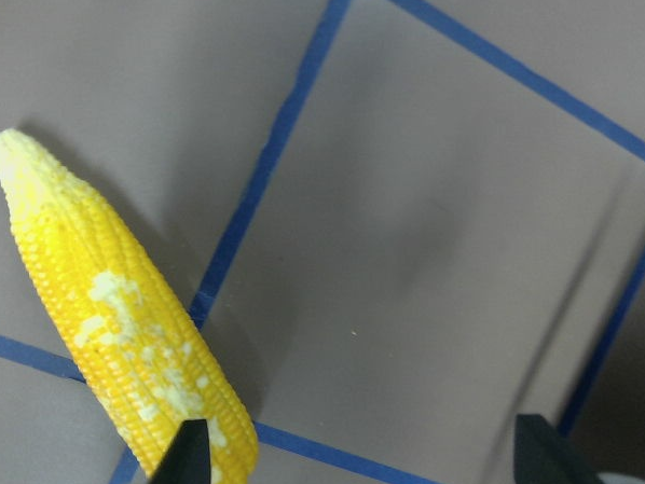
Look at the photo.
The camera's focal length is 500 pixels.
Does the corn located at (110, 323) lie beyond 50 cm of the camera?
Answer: No
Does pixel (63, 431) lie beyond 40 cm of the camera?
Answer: No
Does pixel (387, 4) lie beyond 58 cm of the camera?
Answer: No
